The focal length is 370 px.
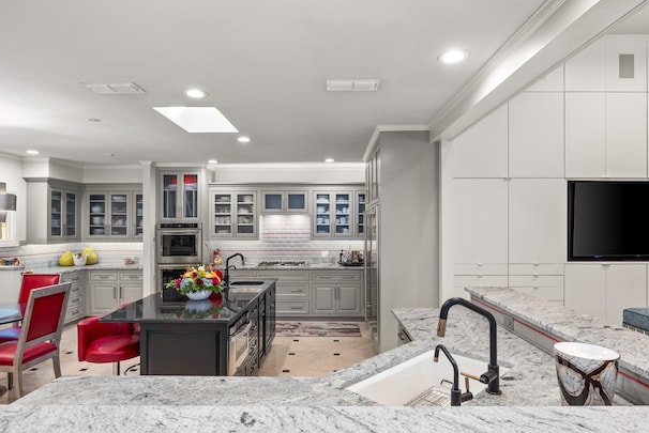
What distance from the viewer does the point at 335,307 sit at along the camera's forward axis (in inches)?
232

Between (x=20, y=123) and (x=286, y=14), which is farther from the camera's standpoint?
(x=20, y=123)

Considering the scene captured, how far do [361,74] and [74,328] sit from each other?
580 centimetres

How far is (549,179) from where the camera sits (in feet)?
11.5

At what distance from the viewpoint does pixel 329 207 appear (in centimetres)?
629

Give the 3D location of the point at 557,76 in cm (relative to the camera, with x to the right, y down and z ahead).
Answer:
(223, -134, 350)

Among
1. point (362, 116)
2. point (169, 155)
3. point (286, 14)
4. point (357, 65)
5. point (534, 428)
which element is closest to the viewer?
point (534, 428)

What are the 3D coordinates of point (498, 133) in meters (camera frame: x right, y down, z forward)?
(1.67, -0.80, 3.52)

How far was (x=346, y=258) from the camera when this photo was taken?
6.27 metres

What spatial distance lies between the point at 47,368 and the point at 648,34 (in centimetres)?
697

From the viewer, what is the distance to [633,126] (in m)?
3.52

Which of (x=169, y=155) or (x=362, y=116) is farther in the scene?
(x=169, y=155)

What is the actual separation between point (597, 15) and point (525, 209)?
234 cm

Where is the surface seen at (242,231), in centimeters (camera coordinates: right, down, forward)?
(-141, 26, 633)

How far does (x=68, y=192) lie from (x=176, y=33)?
18.2 feet

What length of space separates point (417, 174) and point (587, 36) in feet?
7.12

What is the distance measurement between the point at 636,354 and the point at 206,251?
5.93 metres

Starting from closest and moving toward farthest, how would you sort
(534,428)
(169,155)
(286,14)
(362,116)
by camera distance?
(534,428) < (286,14) < (362,116) < (169,155)

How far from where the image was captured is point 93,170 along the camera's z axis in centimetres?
653

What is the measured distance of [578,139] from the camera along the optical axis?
350 cm

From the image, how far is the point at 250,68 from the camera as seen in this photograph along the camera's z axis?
2.38 m

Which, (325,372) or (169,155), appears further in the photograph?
(169,155)

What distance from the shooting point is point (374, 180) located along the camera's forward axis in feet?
14.5
